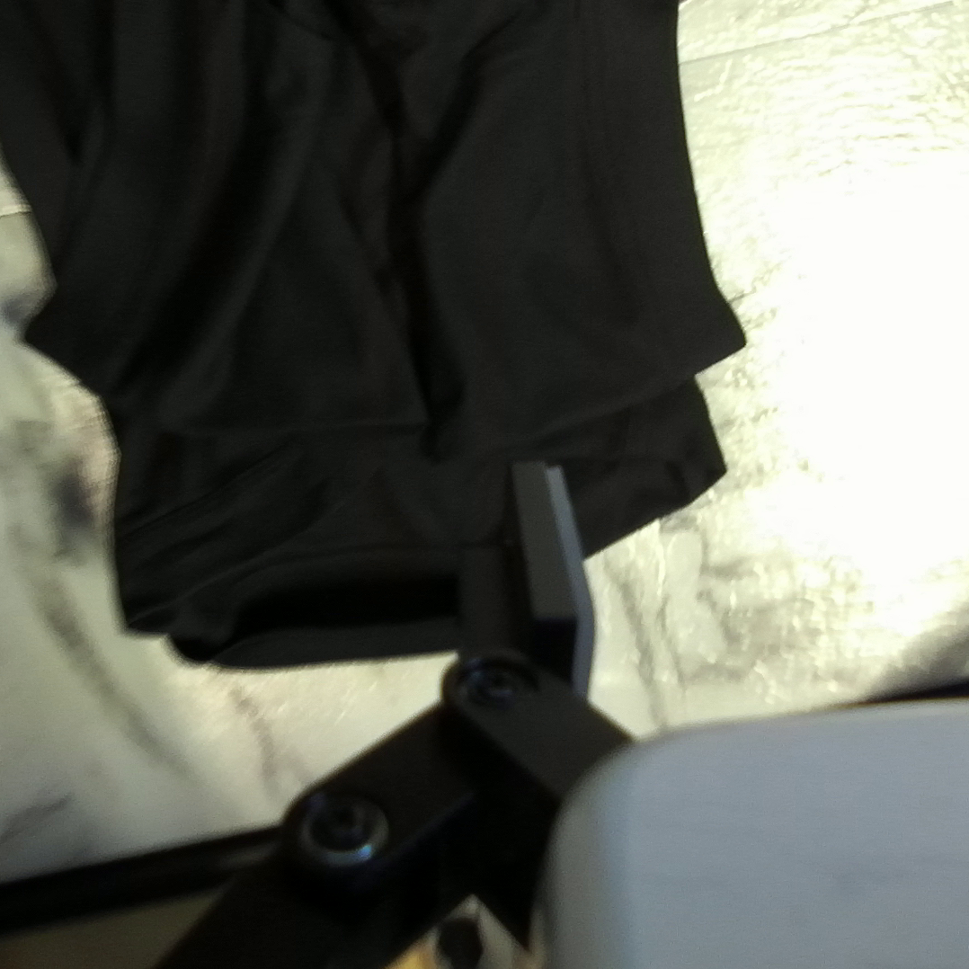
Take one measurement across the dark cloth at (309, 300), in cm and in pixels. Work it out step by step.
True span ≈ 26.5 cm
Opposite edges: (47, 353), (698, 223)
Apparent span = √((698 − 47)² + (353 − 223)²) = 664 px
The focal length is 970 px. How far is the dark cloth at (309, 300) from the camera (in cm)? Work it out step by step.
Distance = focal length × true span ÷ apparent span = 970 × 26.5 ÷ 664 = 38.7 cm
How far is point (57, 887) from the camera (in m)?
0.49
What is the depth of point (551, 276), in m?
0.38
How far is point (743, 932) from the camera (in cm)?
6.3
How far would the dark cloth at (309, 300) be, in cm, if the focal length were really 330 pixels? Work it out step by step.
Distance = focal length × true span ÷ apparent span = 330 × 26.5 ÷ 664 = 13.2 cm
